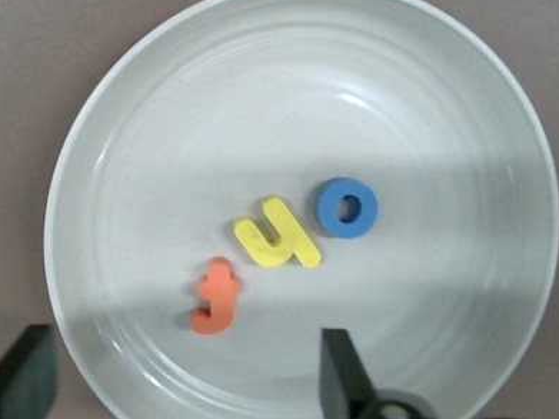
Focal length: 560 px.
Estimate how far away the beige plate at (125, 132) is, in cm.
21.2
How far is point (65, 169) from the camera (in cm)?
19.8
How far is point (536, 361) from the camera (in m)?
0.250
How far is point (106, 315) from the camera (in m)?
0.221
